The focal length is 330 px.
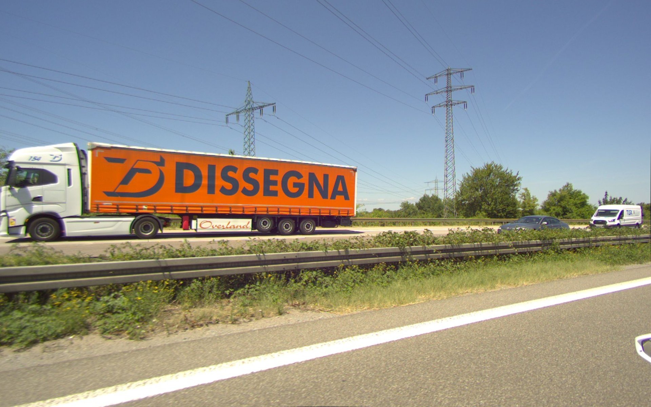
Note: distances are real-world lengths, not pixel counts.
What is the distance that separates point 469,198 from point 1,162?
56584 millimetres

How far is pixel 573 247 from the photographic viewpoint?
36.3 feet

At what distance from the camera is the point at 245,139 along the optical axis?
62.2 meters

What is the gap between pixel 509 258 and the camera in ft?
28.4

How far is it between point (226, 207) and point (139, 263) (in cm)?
1250

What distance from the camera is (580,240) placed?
1111 cm

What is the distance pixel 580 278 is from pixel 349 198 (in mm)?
14058

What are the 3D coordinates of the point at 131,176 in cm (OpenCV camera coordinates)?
(-921, -131, 1562)

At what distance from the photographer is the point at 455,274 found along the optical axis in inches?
267

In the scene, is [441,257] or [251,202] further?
[251,202]

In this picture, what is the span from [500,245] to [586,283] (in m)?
2.32

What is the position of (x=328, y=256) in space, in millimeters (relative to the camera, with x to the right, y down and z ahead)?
(4, 929, 6409)

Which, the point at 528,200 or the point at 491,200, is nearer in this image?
the point at 491,200

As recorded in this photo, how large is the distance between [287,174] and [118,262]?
559 inches

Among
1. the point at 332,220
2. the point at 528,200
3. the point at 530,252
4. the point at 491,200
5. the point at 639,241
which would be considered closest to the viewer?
the point at 530,252

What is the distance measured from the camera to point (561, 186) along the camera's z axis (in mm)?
53425

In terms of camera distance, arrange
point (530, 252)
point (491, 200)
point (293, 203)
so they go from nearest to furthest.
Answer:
point (530, 252)
point (293, 203)
point (491, 200)

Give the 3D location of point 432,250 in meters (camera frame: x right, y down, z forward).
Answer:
(2.41, 0.98, 7.73)

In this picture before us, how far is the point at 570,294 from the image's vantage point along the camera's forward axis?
599 cm

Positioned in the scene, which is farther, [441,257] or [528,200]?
[528,200]

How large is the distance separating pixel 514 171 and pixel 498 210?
661cm

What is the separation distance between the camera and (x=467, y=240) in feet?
27.3

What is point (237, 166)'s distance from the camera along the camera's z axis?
17232mm
